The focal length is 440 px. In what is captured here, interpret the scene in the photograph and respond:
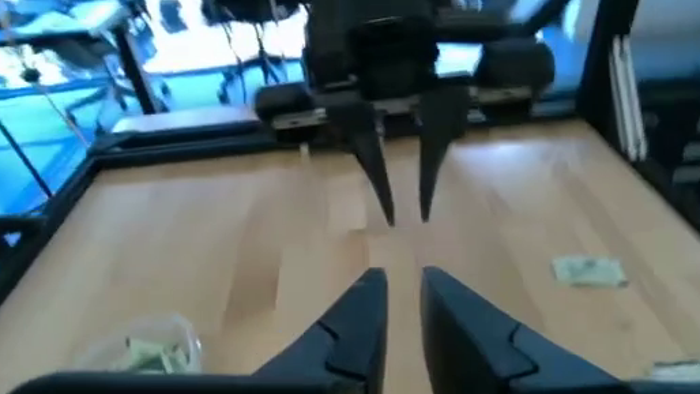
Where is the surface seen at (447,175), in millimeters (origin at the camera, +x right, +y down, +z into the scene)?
(121, -27, 549)

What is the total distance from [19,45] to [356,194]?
4.458 feet

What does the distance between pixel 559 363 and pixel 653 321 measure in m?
0.390

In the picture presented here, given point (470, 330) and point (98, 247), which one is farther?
point (98, 247)

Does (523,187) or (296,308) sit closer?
(296,308)

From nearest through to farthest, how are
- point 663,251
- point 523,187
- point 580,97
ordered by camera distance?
1. point 663,251
2. point 523,187
3. point 580,97

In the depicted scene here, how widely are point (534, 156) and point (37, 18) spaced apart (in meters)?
1.664

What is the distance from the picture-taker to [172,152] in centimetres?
60.4

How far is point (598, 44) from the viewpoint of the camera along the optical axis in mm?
601

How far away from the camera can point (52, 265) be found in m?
0.459

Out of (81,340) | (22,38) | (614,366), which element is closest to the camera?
(614,366)

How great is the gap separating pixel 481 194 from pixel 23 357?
1.569ft

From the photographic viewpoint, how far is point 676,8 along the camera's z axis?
2.115 feet

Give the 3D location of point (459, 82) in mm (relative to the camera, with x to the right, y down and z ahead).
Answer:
(67, -70, 273)

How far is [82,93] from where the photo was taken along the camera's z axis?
7.713 ft

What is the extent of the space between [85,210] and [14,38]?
3.772 ft

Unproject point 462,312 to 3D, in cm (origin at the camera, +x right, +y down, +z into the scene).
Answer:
(2.0, 2.1, 7.7)

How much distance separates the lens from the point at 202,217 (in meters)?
0.510

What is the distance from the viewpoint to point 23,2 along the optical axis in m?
1.643

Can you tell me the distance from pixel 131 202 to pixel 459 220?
393mm

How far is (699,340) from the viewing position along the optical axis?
35.0 centimetres

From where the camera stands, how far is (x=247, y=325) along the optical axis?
38.2 cm

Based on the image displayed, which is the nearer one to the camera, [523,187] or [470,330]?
[470,330]
